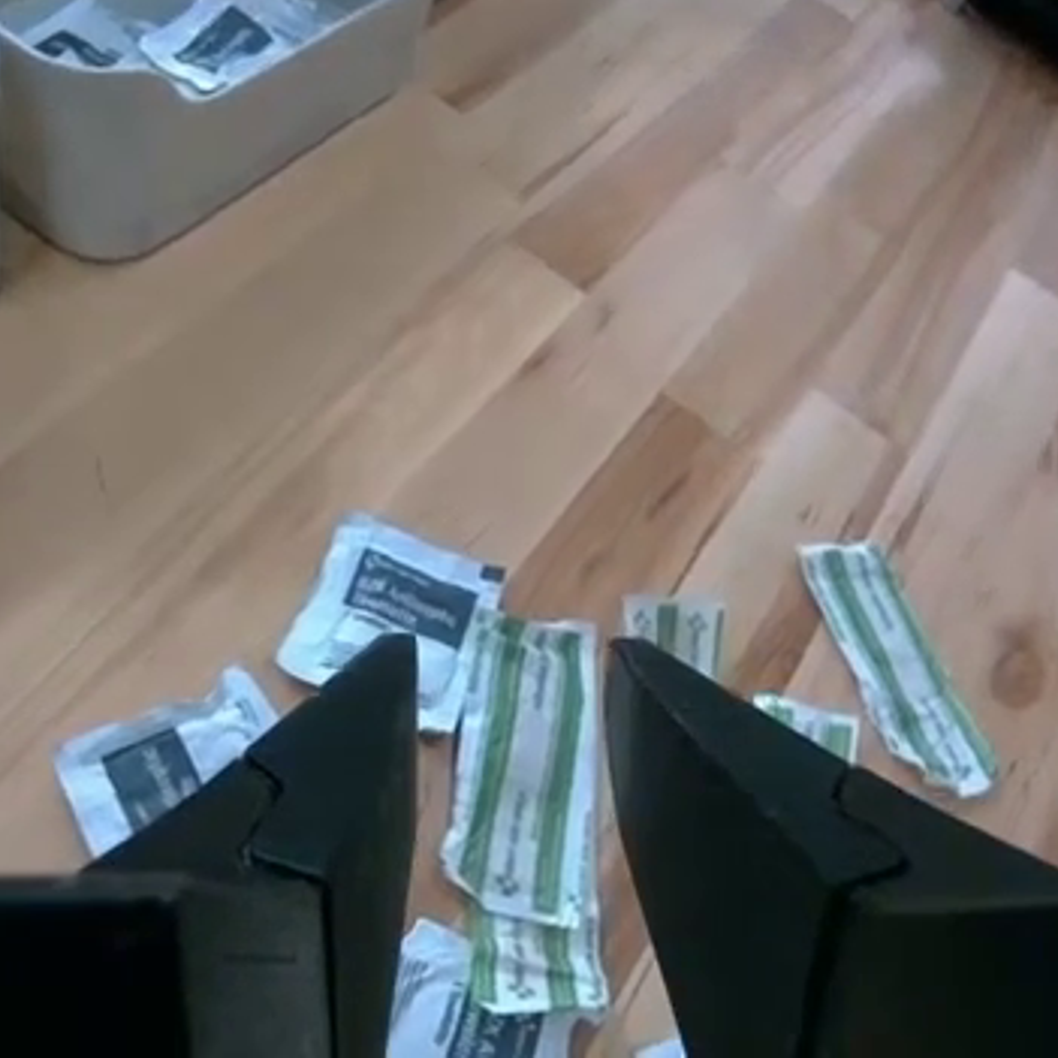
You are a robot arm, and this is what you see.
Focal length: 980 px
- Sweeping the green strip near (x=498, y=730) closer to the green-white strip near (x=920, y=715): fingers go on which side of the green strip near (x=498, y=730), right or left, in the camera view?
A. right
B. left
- B
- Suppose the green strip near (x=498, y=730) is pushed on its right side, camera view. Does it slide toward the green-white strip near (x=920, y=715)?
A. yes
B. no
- B
